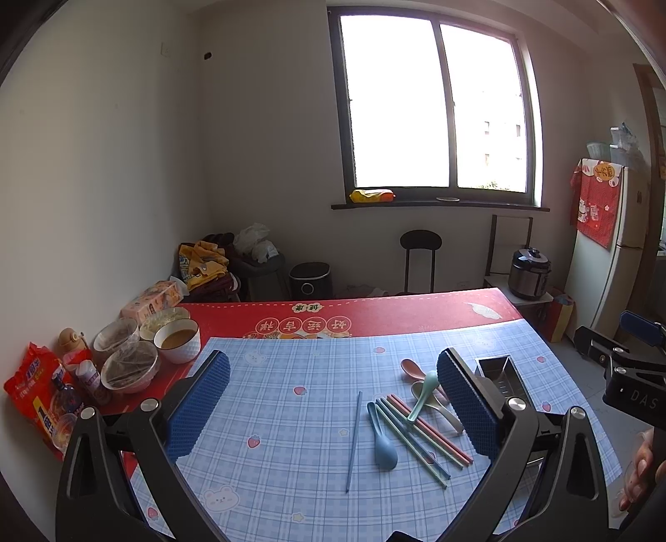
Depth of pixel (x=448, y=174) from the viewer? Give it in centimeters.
around 145 cm

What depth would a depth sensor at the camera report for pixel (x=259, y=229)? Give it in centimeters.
around 132 cm

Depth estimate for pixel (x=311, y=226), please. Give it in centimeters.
around 149 cm

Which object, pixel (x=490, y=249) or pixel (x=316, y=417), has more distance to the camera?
pixel (x=490, y=249)

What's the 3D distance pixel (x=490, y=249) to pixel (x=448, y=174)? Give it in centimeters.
around 57 cm

